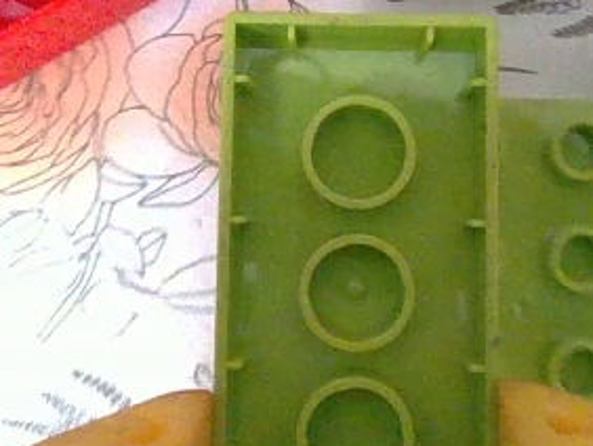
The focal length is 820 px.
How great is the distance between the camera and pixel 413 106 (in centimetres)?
9.6

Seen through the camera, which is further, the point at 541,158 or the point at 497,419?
the point at 541,158

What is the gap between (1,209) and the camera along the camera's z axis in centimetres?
13.6

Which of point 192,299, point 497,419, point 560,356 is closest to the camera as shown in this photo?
point 497,419

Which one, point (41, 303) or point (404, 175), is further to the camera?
point (41, 303)

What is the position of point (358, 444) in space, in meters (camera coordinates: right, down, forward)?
(0.007, 0.025, 0.096)

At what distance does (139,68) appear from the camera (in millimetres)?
135

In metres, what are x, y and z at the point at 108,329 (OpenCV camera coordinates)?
(-0.030, 0.016, 0.136)

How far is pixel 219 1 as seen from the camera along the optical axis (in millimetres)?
134

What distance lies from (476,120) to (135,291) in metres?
0.07

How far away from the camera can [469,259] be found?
0.10 m

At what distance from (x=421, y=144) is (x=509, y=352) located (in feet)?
0.12

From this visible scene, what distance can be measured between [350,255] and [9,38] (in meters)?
0.06

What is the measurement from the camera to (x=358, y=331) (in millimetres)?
96

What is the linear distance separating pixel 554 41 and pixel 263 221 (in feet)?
0.21

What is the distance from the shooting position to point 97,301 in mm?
136

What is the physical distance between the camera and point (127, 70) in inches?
5.31

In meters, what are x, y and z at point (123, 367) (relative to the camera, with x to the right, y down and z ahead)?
(-0.027, 0.022, 0.136)

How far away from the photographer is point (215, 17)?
134 mm

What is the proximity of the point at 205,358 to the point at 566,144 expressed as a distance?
0.07 m

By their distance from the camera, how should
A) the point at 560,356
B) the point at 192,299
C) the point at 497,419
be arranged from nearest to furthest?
the point at 497,419 → the point at 560,356 → the point at 192,299
